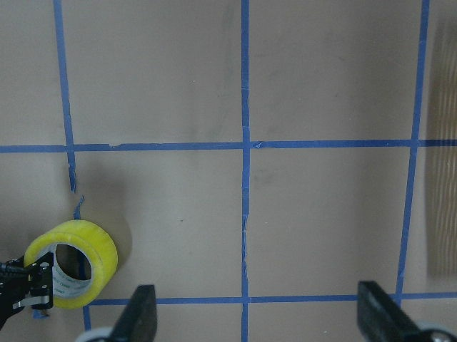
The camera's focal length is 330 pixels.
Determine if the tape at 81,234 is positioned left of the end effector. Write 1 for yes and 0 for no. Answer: 1
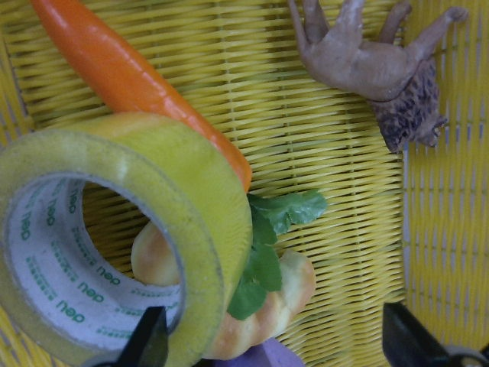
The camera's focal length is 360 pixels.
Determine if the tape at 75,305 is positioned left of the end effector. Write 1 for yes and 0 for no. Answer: 1
